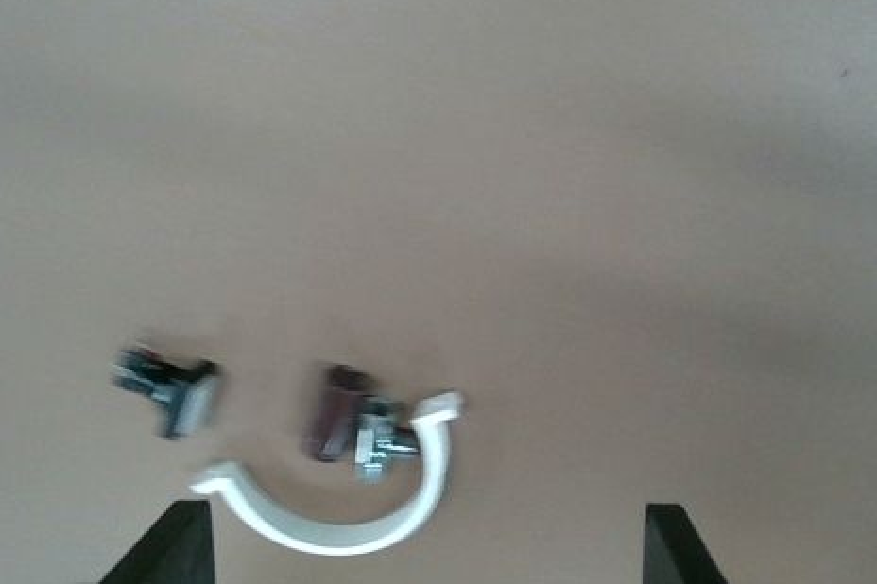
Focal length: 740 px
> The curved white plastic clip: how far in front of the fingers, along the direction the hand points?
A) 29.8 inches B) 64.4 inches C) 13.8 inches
C
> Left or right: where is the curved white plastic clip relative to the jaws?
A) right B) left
B
